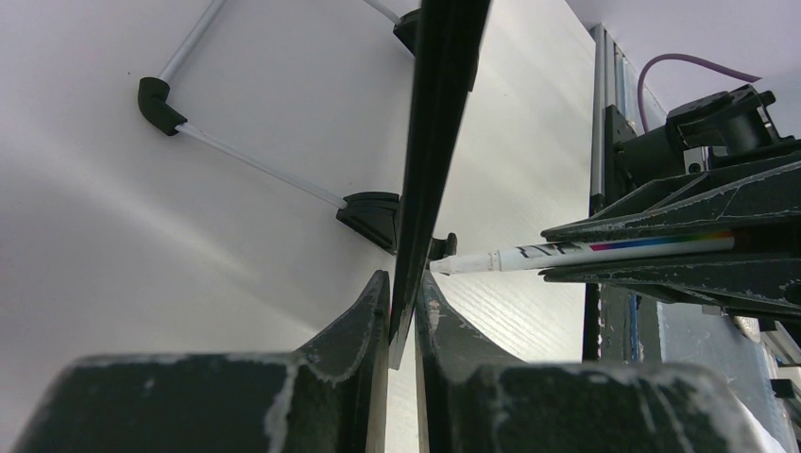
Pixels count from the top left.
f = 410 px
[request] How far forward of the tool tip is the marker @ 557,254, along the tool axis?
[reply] 1.6 cm more.
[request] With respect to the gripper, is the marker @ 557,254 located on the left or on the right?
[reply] Right, judging by the image.
